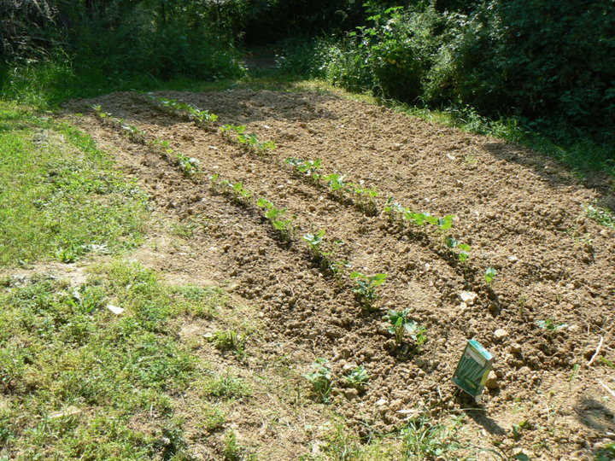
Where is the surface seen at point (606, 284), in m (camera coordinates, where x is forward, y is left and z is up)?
(3.99, -2.17, -0.39)

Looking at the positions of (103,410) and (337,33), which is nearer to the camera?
(103,410)

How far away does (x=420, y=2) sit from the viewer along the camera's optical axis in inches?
361

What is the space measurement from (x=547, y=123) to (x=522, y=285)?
3.63 meters

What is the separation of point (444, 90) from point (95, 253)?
5763 millimetres

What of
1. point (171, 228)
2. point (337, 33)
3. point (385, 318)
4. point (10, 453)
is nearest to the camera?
point (10, 453)

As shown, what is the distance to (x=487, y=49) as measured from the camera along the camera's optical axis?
7477 mm

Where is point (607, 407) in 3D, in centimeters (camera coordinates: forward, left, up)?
(297, -162, -96)

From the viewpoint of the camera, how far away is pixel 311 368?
3256mm

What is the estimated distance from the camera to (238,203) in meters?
5.00

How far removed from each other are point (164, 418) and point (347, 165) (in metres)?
3.70

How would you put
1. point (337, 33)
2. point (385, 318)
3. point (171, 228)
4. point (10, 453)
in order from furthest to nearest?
point (337, 33) > point (171, 228) > point (385, 318) > point (10, 453)

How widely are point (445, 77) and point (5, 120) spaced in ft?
19.1

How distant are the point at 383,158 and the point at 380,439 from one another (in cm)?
380

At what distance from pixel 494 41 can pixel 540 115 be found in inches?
48.2

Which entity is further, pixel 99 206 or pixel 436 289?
pixel 99 206

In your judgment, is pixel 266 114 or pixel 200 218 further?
pixel 266 114

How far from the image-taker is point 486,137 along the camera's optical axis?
661 cm

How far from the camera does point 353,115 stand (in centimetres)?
751

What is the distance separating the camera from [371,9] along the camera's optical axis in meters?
10.5

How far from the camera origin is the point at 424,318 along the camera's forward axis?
11.9ft

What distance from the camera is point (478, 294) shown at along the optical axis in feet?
12.7

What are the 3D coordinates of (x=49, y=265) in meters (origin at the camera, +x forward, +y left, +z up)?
(3.94, 1.85, -0.25)
